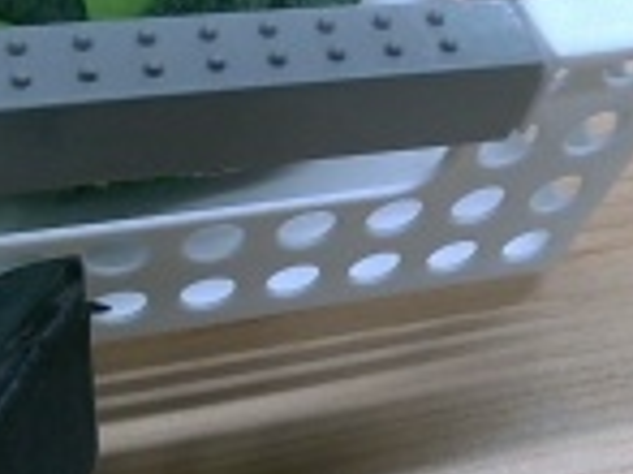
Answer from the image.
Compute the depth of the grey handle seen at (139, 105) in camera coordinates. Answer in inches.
3.6
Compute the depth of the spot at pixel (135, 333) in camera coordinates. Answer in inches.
6.0
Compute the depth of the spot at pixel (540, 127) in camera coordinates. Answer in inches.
5.3
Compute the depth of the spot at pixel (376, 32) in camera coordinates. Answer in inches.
4.0
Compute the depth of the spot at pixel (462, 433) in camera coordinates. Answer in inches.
6.2
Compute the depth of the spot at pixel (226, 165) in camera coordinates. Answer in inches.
4.1
